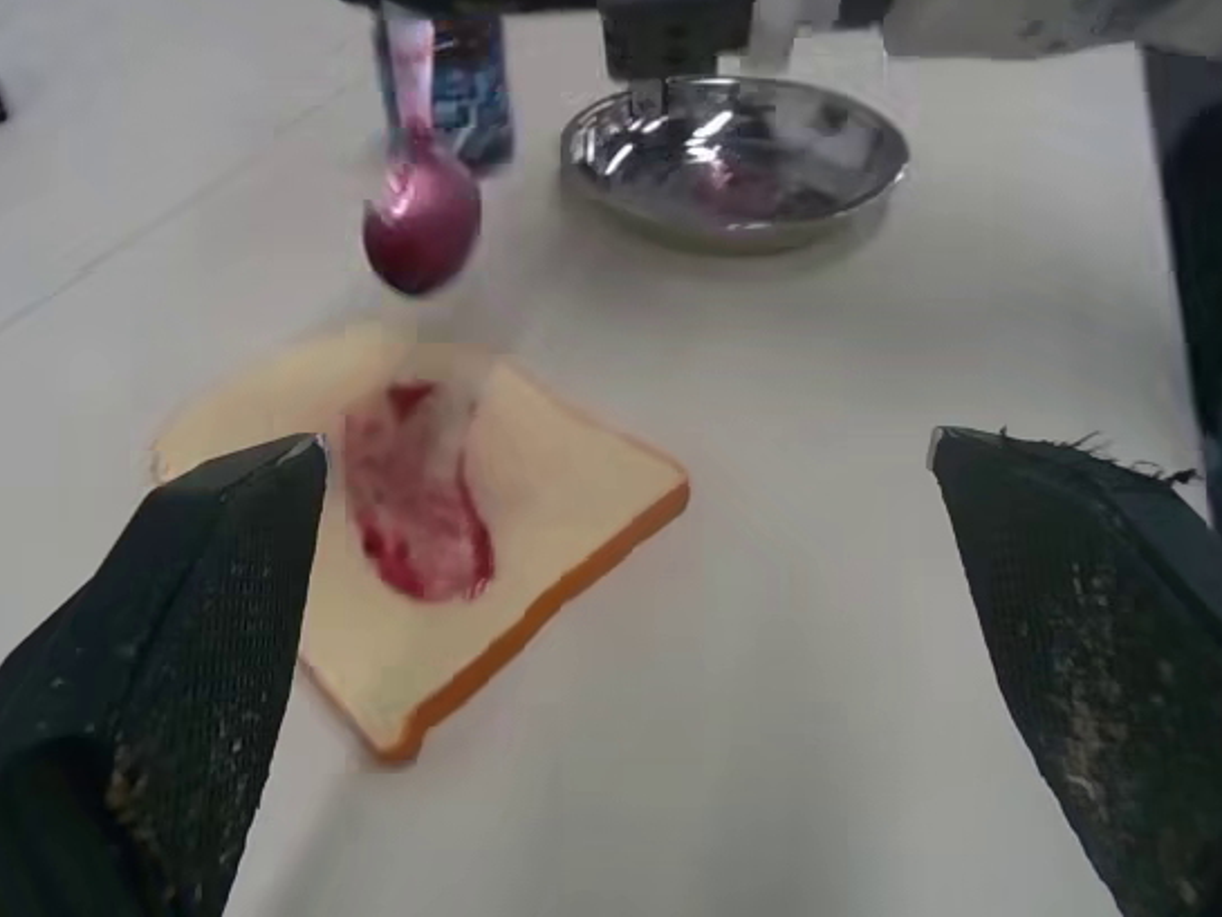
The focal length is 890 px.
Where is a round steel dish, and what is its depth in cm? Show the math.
Location: (738, 155)
Endpoints: (561, 164), (906, 164)
Apparent size = 906 - 561 = 345 px
True size ≈ 13.6 cm
Depth = focal length × true size / apparent size = 890 × 13.6 / 345 = 35.1 cm
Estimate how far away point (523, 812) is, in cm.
18.3
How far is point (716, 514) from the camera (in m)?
0.24
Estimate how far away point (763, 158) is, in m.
0.38
